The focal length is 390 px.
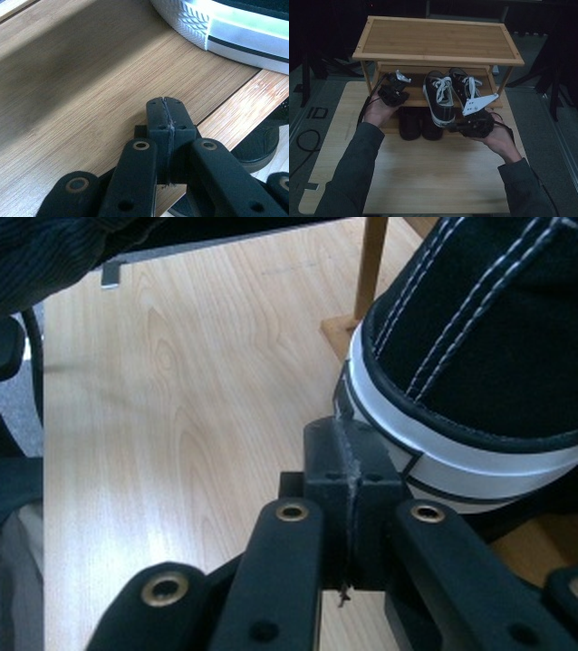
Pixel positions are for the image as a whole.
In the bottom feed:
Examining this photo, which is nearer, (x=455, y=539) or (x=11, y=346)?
(x=455, y=539)

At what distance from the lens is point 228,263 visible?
0.502 metres

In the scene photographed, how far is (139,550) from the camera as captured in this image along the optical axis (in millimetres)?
309

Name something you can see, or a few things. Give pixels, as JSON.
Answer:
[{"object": "black sneaker", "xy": [528, 333]}]

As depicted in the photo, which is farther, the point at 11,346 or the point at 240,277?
the point at 240,277

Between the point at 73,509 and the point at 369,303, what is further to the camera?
the point at 369,303

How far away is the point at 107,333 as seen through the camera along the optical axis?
17.30 inches

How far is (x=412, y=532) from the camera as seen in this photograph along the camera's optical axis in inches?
2.68

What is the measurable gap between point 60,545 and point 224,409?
6.96 inches

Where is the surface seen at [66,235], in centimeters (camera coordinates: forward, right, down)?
(21.9, -12.4, -11.0)

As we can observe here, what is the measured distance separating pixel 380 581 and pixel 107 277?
528 millimetres

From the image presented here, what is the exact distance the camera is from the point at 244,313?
1.482ft

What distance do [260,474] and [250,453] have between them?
0.024 meters

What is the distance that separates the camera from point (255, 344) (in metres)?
0.425

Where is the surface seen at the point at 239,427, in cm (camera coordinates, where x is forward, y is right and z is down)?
(36.8, -4.6, -0.6)

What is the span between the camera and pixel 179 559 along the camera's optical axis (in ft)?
1.001

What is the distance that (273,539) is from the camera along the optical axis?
0.221 feet

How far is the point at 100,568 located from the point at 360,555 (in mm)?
284
